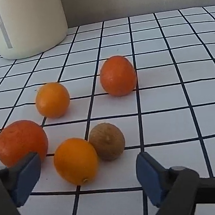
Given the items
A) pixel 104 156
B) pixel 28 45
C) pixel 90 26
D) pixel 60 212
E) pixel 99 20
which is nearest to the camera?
pixel 60 212

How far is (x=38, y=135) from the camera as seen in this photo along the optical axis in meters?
0.19

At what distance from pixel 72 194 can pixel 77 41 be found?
11.02 inches

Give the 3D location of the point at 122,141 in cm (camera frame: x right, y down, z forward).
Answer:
(1.1, 2.5, 18.5)

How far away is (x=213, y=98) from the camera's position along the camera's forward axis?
22.3cm

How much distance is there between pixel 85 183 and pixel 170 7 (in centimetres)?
39.0

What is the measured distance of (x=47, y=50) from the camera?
1.280 feet

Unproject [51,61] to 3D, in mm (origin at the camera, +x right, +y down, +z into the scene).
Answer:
(-79, -65, 355)

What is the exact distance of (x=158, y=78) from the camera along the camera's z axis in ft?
0.88

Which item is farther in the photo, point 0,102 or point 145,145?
point 0,102

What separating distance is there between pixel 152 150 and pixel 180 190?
11.3 cm

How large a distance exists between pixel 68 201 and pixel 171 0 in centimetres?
40.9

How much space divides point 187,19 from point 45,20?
0.22m

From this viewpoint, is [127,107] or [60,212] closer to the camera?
[60,212]

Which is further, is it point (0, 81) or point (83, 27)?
point (83, 27)

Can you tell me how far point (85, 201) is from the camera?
166 millimetres

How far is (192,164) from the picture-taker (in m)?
0.17

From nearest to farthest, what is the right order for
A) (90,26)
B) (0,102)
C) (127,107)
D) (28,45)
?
(127,107)
(0,102)
(28,45)
(90,26)

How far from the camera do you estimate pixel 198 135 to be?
0.19 metres

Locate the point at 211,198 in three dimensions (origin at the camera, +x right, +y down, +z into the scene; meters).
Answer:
(0.038, 0.033, 0.084)

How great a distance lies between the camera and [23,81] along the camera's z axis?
32.3 cm

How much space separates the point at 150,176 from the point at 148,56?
0.737 feet

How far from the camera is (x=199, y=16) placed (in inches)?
15.09
